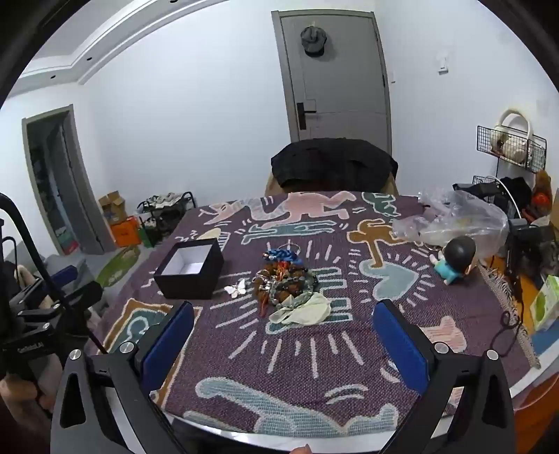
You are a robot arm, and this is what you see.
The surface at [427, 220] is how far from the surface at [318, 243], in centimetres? They're about 26.7 centimetres apart.
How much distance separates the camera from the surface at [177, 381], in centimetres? Its depth is about 22.4 centimetres.
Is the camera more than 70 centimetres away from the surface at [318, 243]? No
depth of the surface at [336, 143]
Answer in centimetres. That's 79.5 centimetres.
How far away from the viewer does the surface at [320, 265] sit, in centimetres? It's about 40.5 centimetres away.
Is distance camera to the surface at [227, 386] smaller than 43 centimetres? Yes
